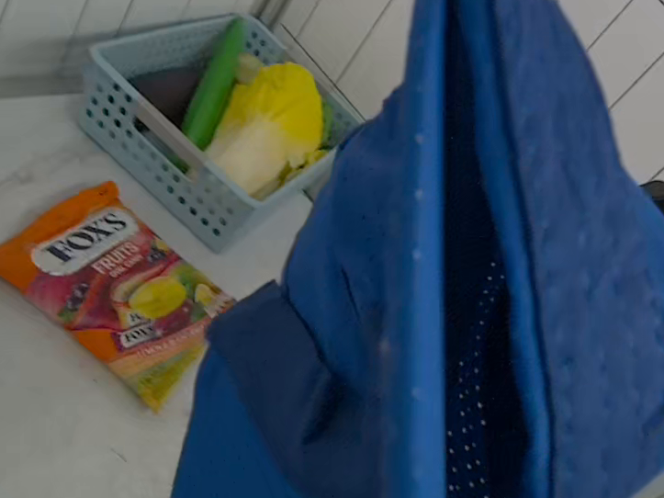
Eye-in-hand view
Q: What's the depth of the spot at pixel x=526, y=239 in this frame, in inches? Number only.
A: 3.1
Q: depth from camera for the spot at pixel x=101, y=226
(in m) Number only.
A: 0.553
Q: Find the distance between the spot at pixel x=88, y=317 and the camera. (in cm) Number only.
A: 49.4
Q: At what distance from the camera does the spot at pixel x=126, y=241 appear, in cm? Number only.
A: 55.5
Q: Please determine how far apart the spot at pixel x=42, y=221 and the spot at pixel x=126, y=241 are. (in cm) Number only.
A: 6.5
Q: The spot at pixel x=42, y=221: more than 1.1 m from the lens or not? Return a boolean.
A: False
